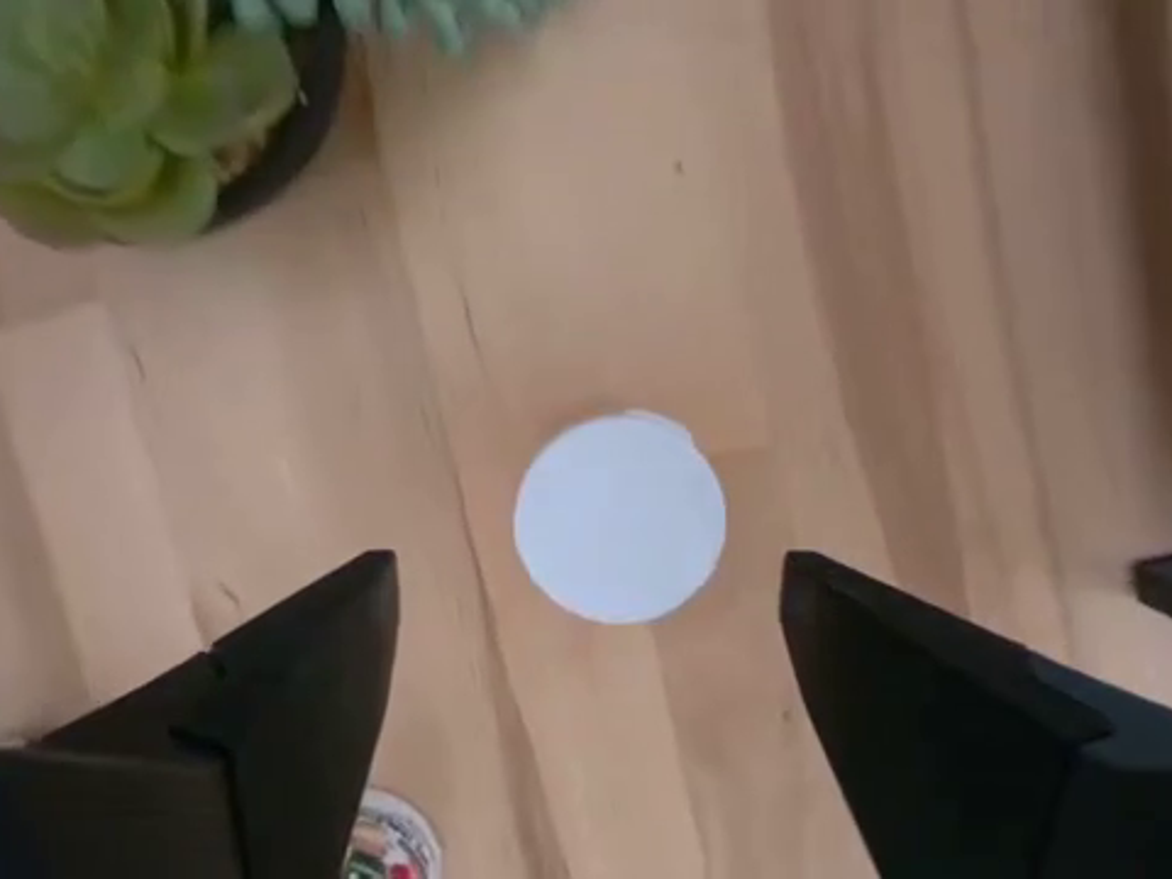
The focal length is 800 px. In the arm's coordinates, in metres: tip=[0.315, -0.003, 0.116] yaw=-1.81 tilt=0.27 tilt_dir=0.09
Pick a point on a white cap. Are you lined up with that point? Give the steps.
White cap: at (621, 518)
Where the gripper would land: (601, 505)
Gap right in the picture ≈ 0.005 m
Gap up in the picture ≈ -0.003 m
Picture right, in the arm's axes = (cos(yaw), sin(yaw)) = (cos(-1.81), sin(-1.81)) = (-0.237, -0.972)
Picture up, in the arm's axes = (-sin(yaw), cos(yaw)) = (0.972, -0.237)
Move = gap right × picture right + gap up × picture up = 0.005 × (-0.237, -0.972) + (-0.003) × (0.972, -0.237) = (-0.004, -0.004) m
New position = tip + move = (0.315, -0.003) + (-0.004, -0.004) = (0.311, -0.007) m
Length of the move = √((-0.004)² + (-0.004)²) = 0.006 m
Lined up (within 0.02 m)? 0.006 < 0.02, so yes
